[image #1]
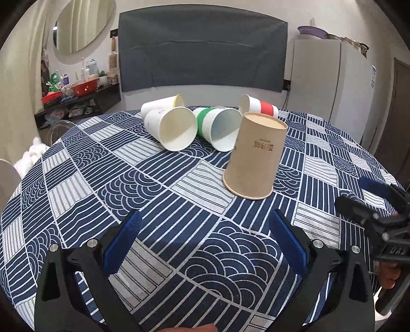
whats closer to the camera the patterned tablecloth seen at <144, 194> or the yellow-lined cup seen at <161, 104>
The patterned tablecloth

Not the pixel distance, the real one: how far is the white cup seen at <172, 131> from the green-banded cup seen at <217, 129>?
Approx. 9.3 cm

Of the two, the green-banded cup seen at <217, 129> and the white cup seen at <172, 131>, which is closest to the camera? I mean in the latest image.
The white cup

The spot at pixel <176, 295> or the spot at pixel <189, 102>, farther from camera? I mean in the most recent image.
The spot at pixel <189, 102>

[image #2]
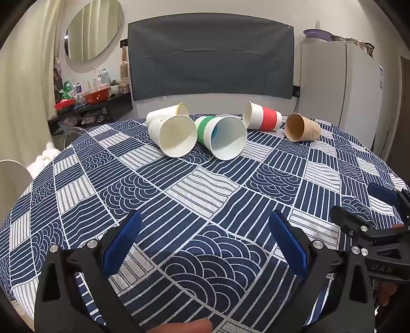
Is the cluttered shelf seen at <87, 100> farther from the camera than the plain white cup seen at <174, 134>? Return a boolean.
True

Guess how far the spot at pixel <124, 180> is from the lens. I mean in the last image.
Approx. 21.9 cm

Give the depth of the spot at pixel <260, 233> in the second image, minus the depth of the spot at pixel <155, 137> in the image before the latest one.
-10.2 cm

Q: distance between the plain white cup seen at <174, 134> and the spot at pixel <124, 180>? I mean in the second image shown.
Approx. 11.7 cm

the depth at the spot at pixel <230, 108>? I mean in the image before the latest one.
Approx. 23.4 cm

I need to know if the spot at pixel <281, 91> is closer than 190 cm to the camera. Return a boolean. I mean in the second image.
True

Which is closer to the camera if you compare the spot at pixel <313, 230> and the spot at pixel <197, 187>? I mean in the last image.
The spot at pixel <313, 230>

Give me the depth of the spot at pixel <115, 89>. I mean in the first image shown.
Approx. 81.0 cm

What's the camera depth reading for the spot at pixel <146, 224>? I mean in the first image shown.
Approx. 14.6 cm

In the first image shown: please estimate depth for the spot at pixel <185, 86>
Approx. 92.9 cm

